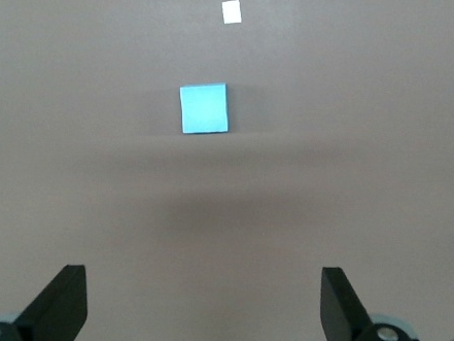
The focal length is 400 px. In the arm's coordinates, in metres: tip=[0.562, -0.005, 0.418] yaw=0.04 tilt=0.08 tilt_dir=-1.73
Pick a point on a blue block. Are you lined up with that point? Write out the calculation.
Blue block: pixel (205, 107)
Where the gripper would land: (227, 123)
Offset right in the image ≈ -0.029 m
Offset up in the image ≈ 0.022 m
Image right, in the arm's axes = (cos(yaw), sin(yaw)) = (cos(0.04), sin(0.04)) = (0.999, 0.040)
Image up, in the arm's axes = (-sin(yaw), cos(yaw)) = (-0.040, 0.999)
Move = offset right · image right + offset up · image up = -0.029 · (0.999, 0.040) + 0.022 · (-0.040, 0.999) = (-0.030, 0.021) m
Goal = tip + move = (0.562, -0.005) + (-0.030, 0.021) = (0.532, 0.016) m
Length of the move = √((-0.030)² + 0.021²) = 0.037 m
Lined up (within 0.02 m)? 0.037 ≥ 0.02, so no
